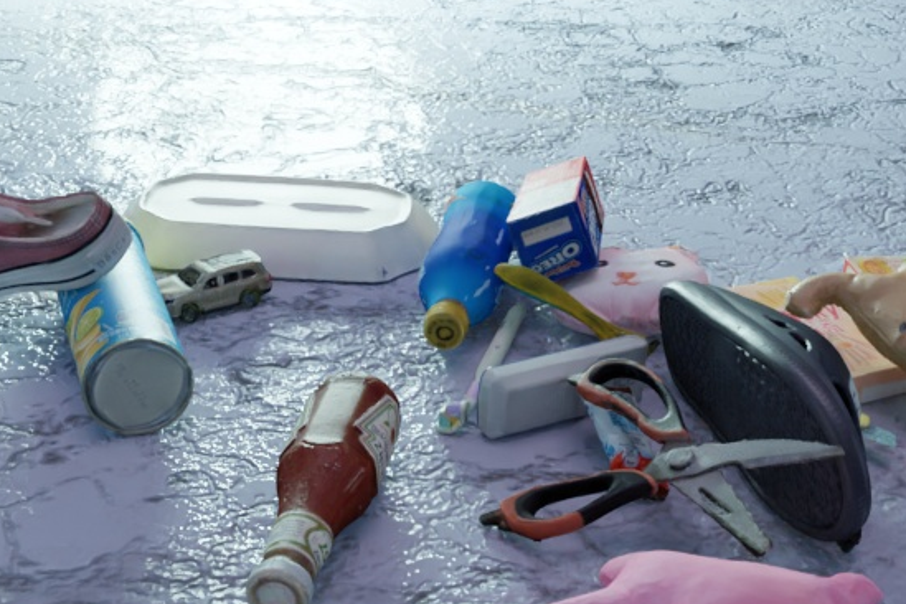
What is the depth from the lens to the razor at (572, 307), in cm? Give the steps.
Edges: (499, 265), (621, 336)
Actual size across the view ≈ 10.0 cm
Size in the image = √((621 − 499)² + (336 − 265)²) = 141 px
Focal length ≈ 1510 px
Distance from the camera = focal length × actual size ÷ size in the image = 1510 × 10.0 ÷ 141 = 107.1 cm
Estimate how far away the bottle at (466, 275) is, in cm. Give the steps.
Edges: (486, 180), (442, 349)
Actual size across the view ≈ 13.2 cm
Size in the image = √((486 − 442)² + (349 − 180)²) = 175 px
Distance from the camera = focal length × actual size ÷ size in the image = 1510 × 13.2 ÷ 175 = 113.9 cm
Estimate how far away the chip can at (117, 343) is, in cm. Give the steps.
Edges: (131, 227), (143, 434)
Actual size across the view ≈ 14.1 cm
Size in the image = √((143 − 131)² + (434 − 227)²) = 207 px
Distance from the camera = focal length × actual size ÷ size in the image = 1510 × 14.1 ÷ 207 = 102.9 cm
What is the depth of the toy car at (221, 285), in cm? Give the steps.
Edges: (163, 299), (268, 271)
Actual size across the view ≈ 8.1 cm
Size in the image = √((268 − 163)² + (299 − 271)²) = 109 px
Distance from the camera = focal length × actual size ÷ size in the image = 1510 × 8.1 ÷ 109 = 112.2 cm
